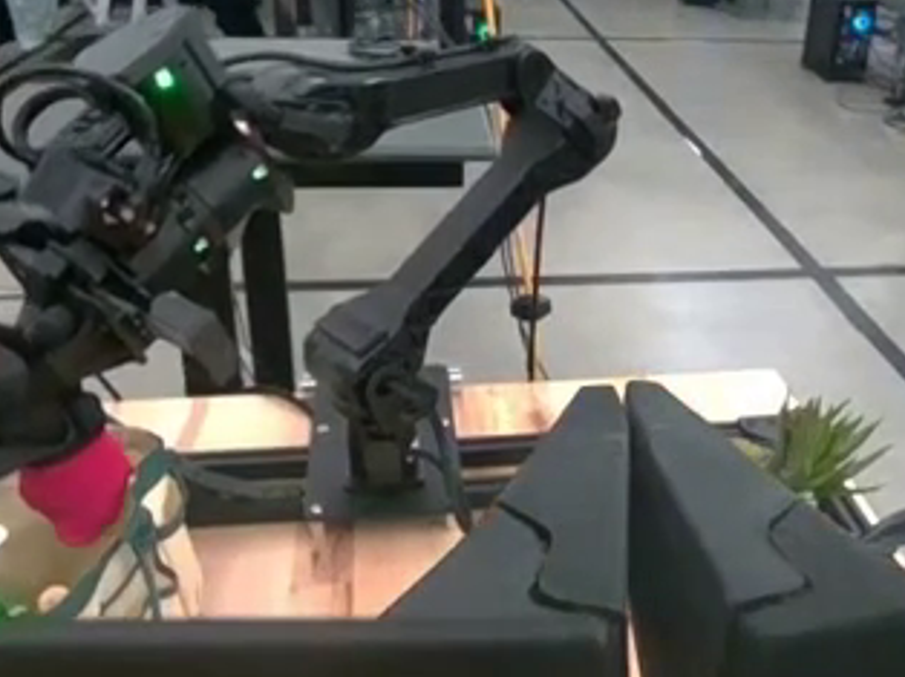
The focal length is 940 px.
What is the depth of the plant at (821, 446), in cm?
68.1
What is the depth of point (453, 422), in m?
0.797
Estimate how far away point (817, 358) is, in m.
2.674
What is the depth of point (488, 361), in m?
2.563
